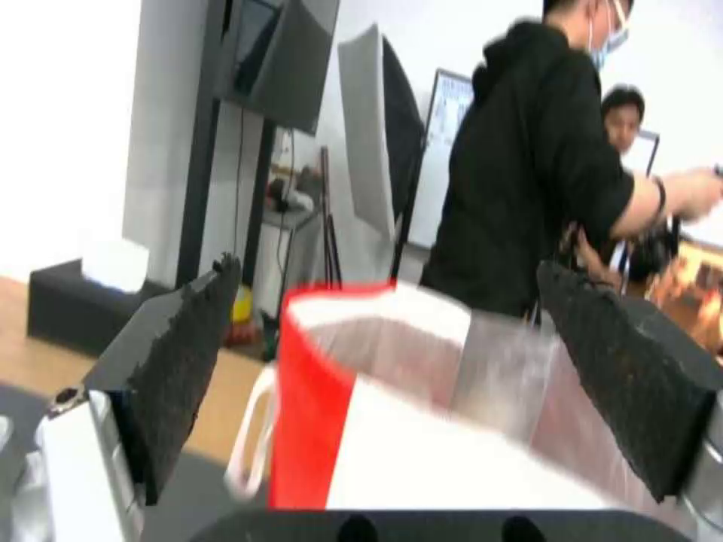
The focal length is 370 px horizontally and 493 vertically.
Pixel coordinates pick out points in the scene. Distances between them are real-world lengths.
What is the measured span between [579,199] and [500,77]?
313 mm

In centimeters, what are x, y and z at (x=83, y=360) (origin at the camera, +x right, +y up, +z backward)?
(-46.0, -11.3, -59.9)

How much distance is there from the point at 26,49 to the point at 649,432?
105.9 cm

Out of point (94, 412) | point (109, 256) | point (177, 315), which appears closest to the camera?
point (94, 412)

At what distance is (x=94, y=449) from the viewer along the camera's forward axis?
0.063 metres

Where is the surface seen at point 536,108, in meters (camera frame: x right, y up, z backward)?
(0.410, 0.286, -0.856)

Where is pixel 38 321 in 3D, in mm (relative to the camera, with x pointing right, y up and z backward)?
(-567, -67, -637)

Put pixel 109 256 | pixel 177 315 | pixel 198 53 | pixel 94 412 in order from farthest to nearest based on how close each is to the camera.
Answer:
pixel 198 53 → pixel 109 256 → pixel 177 315 → pixel 94 412

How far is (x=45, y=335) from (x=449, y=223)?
877 mm

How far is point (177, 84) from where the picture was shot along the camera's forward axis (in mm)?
839

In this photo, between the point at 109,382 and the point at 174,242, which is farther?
the point at 174,242

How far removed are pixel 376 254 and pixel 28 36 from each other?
219.6 centimetres

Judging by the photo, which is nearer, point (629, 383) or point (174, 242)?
point (629, 383)

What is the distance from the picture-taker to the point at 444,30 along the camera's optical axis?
2535 mm

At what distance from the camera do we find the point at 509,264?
3.022ft

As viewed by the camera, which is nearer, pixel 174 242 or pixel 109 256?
pixel 109 256

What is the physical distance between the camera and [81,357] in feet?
1.987

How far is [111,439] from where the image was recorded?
6.9cm

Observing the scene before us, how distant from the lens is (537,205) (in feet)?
2.958

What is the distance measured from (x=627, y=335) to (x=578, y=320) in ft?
0.058

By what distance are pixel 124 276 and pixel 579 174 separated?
92.9 centimetres

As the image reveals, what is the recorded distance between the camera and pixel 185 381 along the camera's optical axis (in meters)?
0.091

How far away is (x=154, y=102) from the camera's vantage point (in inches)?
30.94
